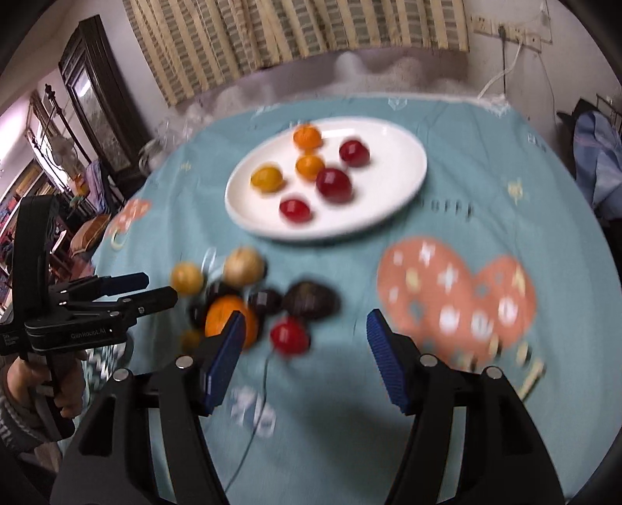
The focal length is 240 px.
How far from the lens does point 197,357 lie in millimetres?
77

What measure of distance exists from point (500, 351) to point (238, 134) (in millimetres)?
592

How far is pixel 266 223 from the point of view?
26.7 centimetres

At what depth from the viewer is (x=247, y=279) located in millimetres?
219

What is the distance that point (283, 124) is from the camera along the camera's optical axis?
1.450ft

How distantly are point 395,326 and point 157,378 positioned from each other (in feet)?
0.507

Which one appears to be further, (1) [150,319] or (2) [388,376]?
(1) [150,319]

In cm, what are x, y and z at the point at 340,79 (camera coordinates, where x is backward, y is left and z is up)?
(-81.3, -13.9, 74.5)

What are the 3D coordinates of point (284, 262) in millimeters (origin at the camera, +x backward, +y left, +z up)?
(-236, 23, -9)

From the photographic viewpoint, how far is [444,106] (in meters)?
0.357

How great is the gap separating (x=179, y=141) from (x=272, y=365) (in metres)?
1.252

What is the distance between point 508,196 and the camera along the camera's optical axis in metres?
0.196

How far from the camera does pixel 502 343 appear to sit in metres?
0.128

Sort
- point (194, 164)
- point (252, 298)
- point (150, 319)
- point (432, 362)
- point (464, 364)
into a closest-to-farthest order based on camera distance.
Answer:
point (432, 362) → point (464, 364) → point (252, 298) → point (150, 319) → point (194, 164)

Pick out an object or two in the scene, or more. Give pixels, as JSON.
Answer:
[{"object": "striped curtain", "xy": [296, 35]}, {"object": "white plate", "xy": [392, 194]}]

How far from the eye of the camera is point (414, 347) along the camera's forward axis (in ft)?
0.271

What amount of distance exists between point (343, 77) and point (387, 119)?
2.209 feet

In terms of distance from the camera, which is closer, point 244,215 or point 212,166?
point 244,215
